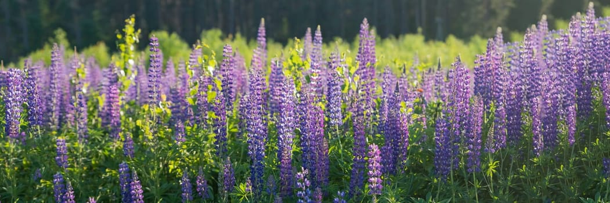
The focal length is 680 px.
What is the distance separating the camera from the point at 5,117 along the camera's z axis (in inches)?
228

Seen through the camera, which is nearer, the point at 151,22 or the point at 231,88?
the point at 231,88

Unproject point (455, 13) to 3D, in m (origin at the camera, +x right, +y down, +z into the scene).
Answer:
(8.53, -4.97, 38.72)

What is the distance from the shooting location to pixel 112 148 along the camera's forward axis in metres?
6.73

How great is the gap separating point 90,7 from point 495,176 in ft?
175

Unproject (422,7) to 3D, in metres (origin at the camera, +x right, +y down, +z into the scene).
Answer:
(7.35, -5.85, 42.72)

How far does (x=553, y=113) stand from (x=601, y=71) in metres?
0.75

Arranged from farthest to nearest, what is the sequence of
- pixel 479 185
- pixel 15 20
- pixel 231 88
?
pixel 15 20
pixel 231 88
pixel 479 185

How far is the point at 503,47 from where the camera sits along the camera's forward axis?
7340 mm

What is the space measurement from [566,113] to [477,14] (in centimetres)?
3178

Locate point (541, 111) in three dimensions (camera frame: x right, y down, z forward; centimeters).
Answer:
(186, 8, 537)

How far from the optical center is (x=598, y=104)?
565 centimetres

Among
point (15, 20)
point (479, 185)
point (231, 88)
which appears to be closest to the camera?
point (479, 185)

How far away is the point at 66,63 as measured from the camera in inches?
652

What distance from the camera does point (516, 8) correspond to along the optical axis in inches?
1362

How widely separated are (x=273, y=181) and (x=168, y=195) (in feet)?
5.24

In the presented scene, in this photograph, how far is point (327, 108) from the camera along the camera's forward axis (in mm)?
6180

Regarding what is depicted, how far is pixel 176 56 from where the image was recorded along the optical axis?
1708cm

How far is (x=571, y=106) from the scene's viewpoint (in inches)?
199

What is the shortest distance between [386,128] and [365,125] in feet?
2.78

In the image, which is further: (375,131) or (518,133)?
(375,131)

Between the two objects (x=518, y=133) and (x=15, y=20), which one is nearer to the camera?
(x=518, y=133)

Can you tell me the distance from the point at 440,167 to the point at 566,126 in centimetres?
97
